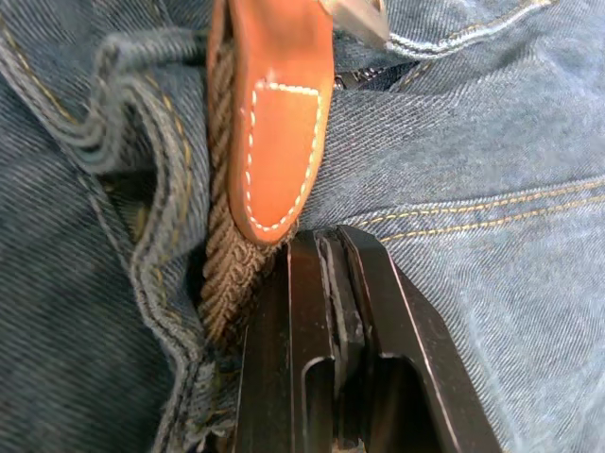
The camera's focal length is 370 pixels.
Which one's nearer, the surface at column 244, row 330 or the surface at column 563, row 238?
A) the surface at column 563, row 238 B) the surface at column 244, row 330
Answer:
B) the surface at column 244, row 330
Which has the larger distance to the camera, the surface at column 11, row 208 or the surface at column 477, row 378?
A) the surface at column 477, row 378 B) the surface at column 11, row 208
Answer:
A) the surface at column 477, row 378
Need depth of the surface at column 501, row 299 from the camera.
A) 231 millimeters B) 106 millimeters C) 502 millimeters
Answer:
B) 106 millimeters
Tell me whether the surface at column 530, row 431 is closer to the camera than the surface at column 285, row 41.
A) No B) Yes
Answer:
A) No
I want to know how far the surface at column 563, row 238 is from the surface at column 501, row 299.
A) 20 millimeters B) 12 millimeters C) 7 millimeters D) 33 millimeters
Answer:
D) 33 millimeters
